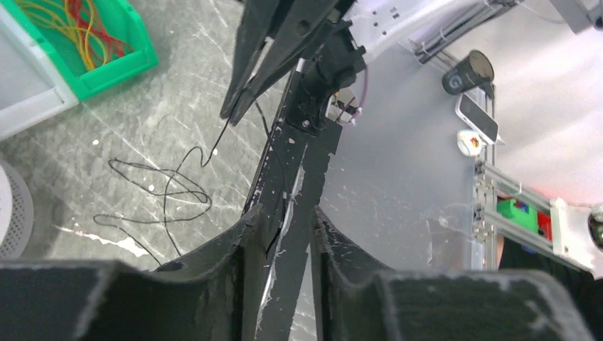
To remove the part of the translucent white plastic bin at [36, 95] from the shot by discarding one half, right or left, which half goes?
left
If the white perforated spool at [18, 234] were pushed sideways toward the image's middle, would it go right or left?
right
